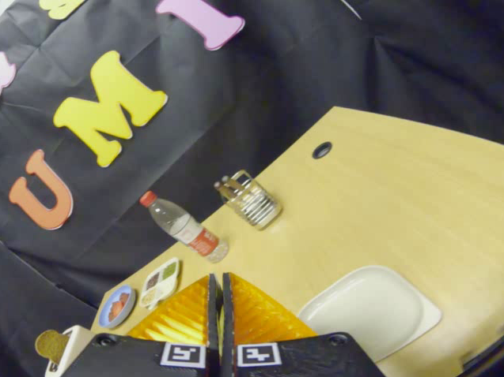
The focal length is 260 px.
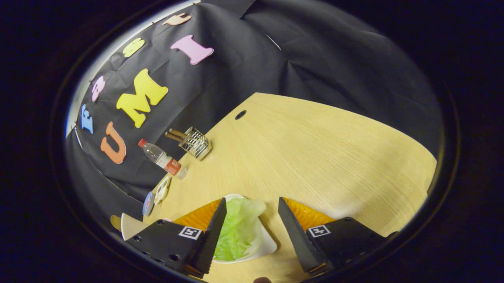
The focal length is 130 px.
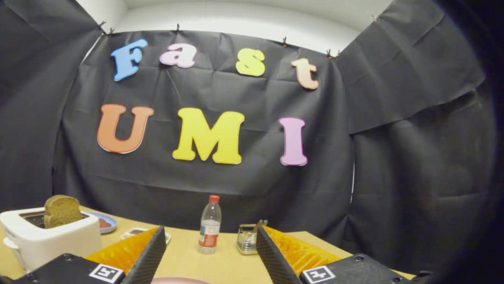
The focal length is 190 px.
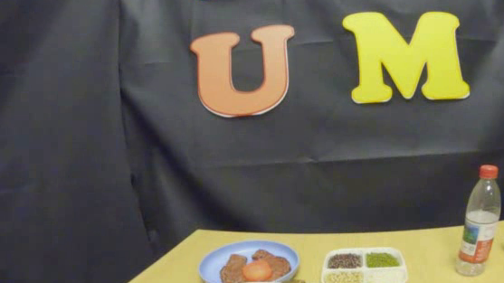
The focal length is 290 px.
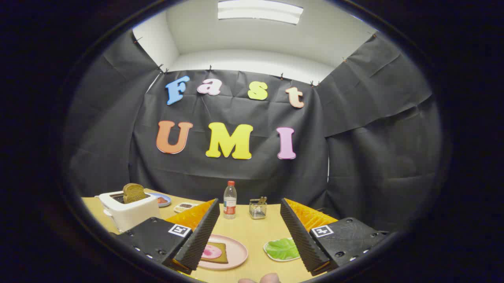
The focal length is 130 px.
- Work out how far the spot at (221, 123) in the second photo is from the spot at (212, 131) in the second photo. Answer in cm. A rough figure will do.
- 6 cm
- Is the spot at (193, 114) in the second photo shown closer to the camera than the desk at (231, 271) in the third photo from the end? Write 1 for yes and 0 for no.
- 0
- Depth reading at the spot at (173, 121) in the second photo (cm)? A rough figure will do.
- 64 cm
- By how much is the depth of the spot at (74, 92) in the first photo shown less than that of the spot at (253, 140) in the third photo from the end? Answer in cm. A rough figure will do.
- 36 cm
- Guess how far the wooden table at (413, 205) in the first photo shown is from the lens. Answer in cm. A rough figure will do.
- 31 cm
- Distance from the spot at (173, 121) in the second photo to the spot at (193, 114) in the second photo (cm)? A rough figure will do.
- 14 cm
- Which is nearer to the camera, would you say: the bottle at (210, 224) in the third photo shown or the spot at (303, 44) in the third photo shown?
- The bottle at (210, 224) in the third photo shown
